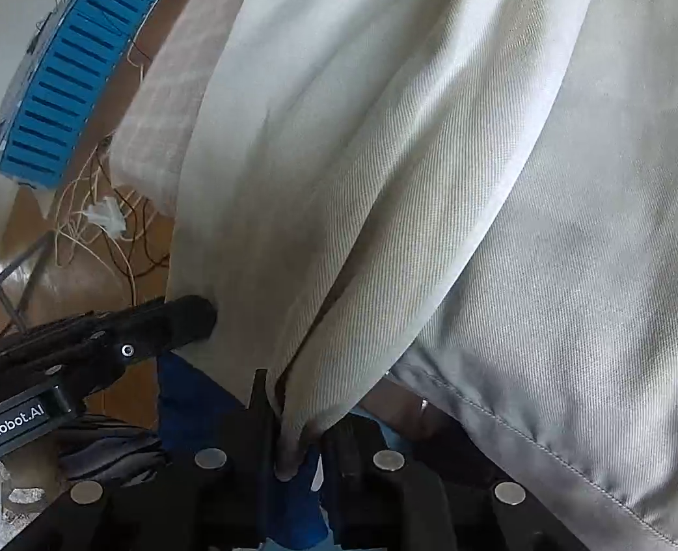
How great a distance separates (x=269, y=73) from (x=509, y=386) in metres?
0.156

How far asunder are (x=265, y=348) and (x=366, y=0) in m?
0.148

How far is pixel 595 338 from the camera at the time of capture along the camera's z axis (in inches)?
3.18

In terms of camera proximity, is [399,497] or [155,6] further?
[155,6]

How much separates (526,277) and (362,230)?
4.5cm

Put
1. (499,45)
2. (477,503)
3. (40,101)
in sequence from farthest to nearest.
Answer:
(40,101), (499,45), (477,503)

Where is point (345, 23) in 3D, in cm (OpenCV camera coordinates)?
(0.6, -10.6, 14.5)

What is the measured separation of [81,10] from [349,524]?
1643mm

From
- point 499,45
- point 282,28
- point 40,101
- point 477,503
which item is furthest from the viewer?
point 40,101

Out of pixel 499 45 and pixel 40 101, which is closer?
pixel 499 45

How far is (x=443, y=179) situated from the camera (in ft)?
0.284

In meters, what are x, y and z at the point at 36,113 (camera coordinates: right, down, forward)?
(-1.059, -0.593, 1.044)

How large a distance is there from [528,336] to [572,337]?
1.2cm

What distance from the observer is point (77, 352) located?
11.3cm

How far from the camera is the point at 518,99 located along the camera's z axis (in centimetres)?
8.2

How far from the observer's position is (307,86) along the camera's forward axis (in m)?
0.148

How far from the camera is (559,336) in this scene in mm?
88

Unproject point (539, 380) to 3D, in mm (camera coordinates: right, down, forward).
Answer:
(51, 26, 90)

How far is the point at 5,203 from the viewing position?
175.6 cm

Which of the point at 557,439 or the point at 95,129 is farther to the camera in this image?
the point at 95,129

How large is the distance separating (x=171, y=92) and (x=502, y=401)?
31.0 cm

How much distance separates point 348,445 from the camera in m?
0.080

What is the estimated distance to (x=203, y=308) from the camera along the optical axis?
0.521 ft
